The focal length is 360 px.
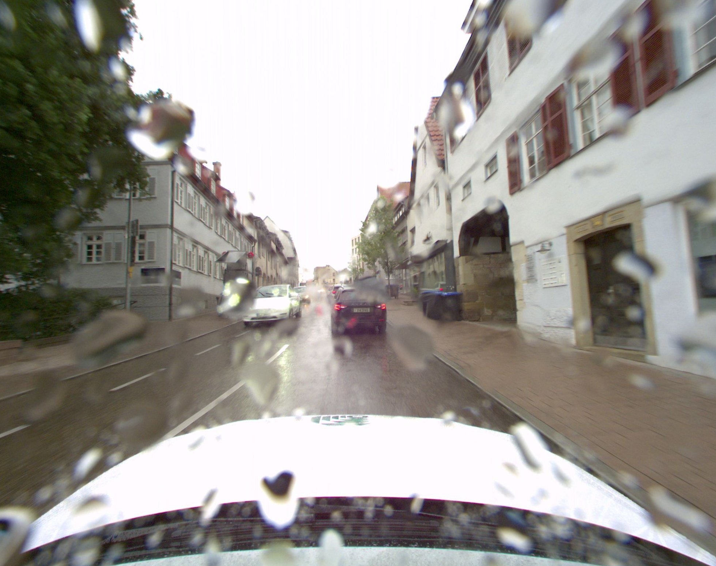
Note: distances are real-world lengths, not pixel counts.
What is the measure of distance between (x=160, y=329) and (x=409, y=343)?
9.20 meters

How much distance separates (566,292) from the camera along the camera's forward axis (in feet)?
25.7

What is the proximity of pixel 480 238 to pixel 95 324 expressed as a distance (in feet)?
47.4

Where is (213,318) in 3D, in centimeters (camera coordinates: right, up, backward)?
(-699, -169, -1664)

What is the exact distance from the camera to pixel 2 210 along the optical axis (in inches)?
352

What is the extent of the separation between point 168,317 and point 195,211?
22.3ft

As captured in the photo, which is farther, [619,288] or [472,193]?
[472,193]

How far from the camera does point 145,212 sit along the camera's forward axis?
15.3 m

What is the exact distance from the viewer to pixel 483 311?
13529mm

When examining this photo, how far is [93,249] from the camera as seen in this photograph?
17.5 meters

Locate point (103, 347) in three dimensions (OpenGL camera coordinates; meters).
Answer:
(-7.06, -1.76, -9.39)

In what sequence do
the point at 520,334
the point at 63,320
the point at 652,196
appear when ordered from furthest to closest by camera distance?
the point at 63,320 > the point at 520,334 > the point at 652,196

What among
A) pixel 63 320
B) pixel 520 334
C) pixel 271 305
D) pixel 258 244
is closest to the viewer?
pixel 520 334

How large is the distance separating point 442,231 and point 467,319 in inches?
158

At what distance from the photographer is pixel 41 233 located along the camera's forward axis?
9.14 meters

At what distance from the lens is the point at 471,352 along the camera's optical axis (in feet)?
24.6

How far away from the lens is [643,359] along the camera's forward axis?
600cm

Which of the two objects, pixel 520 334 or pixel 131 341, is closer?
pixel 520 334

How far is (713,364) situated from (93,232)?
64.4ft

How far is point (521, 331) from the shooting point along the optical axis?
31.6 feet

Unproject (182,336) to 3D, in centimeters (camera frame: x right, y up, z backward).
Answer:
(-575, -174, -1124)

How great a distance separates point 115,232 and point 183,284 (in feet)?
12.1

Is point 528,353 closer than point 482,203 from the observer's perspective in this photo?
Yes
